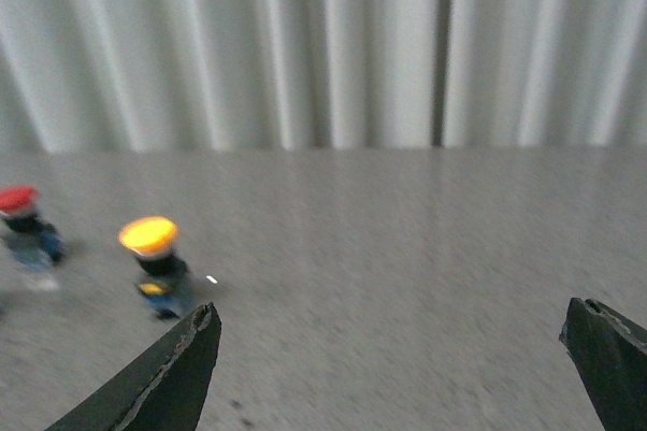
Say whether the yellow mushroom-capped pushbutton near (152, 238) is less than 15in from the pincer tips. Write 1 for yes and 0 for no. 1
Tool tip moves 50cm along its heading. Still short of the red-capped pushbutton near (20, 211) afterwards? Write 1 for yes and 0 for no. 0
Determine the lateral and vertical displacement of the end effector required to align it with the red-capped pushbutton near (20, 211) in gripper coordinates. left by 30.0cm, then down by 11.5cm
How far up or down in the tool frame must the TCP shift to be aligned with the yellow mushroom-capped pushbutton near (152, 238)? down by 9.2cm
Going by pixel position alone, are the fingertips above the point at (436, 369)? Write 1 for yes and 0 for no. 1
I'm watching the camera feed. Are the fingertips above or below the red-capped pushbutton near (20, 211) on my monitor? below
